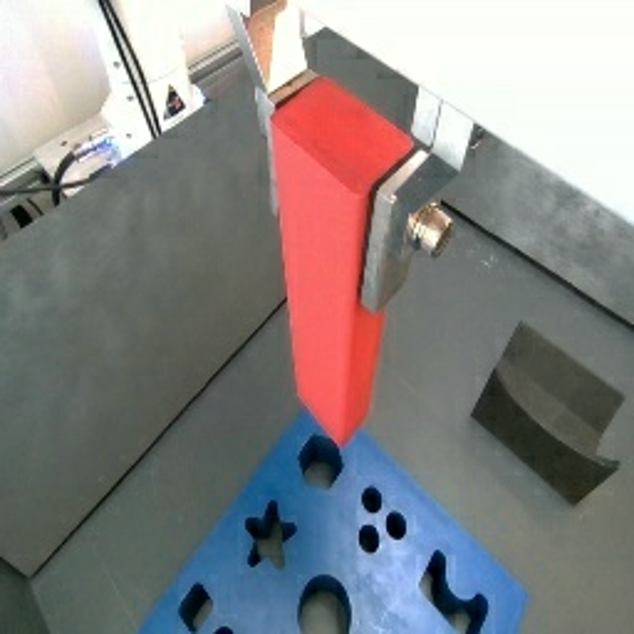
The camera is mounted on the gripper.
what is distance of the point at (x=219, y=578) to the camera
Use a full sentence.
The camera's distance to the point at (x=219, y=578) comes out to 325 millimeters.
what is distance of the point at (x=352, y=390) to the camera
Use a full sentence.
The camera's distance to the point at (x=352, y=390) comes out to 199 millimeters.
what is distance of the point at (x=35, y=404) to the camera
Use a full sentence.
The camera's distance to the point at (x=35, y=404) comes out to 369 millimeters.
